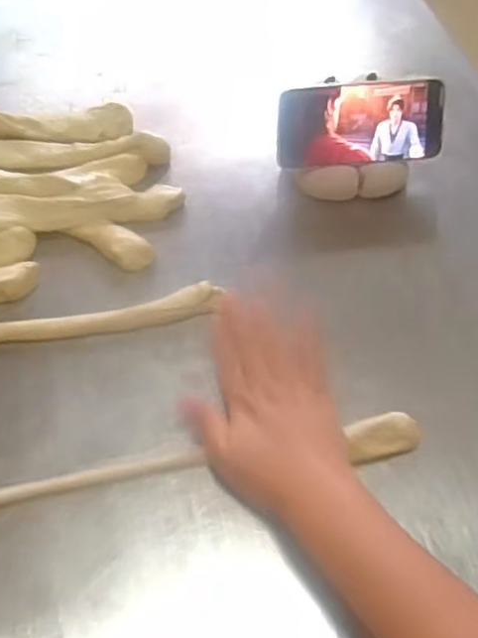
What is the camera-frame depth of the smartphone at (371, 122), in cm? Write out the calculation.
Opposite edges: (276, 127), (444, 115)
True span parallel to the image plane ≈ 15.5 cm
Apparent span = sqrt((444 - 276)^2 + (127 - 115)^2) = 168 px
Focal length ≈ 680 px
Distance from the camera = focal length * true span / apparent span = 680 * 15.5 / 168 = 62.7 cm
